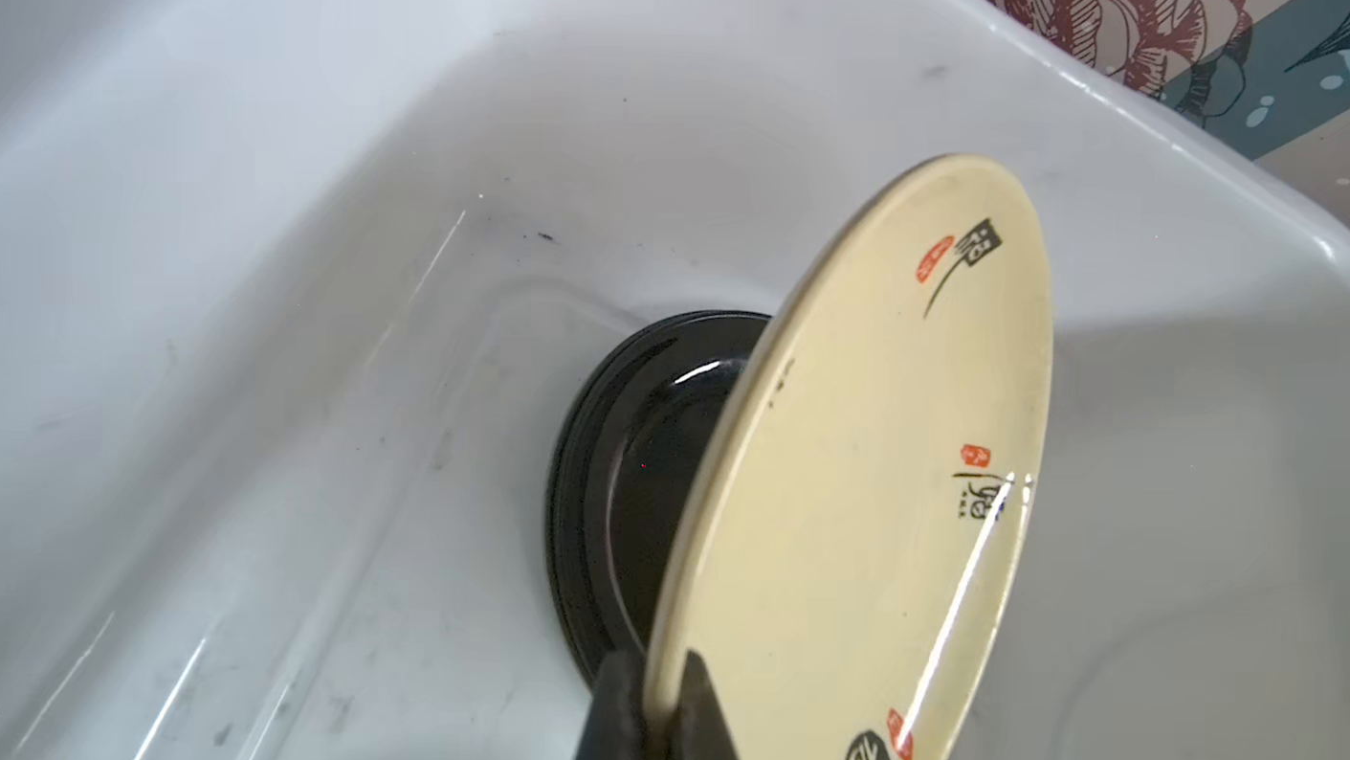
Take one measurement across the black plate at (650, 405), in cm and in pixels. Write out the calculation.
Real size: about 11.2 cm
Opposite edges: (567, 638), (688, 313)
Apparent size = sqrt((688 - 567)^2 + (638 - 313)^2) = 347 px
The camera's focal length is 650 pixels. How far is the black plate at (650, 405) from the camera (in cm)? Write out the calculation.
Distance from the camera = focal length * real size / apparent size = 650 * 11.2 / 347 = 21.0 cm
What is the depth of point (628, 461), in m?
0.220
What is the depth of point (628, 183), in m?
0.248
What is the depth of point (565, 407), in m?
0.240
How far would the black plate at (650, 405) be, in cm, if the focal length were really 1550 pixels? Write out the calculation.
Distance from the camera = focal length * real size / apparent size = 1550 * 11.2 / 347 = 50.0 cm
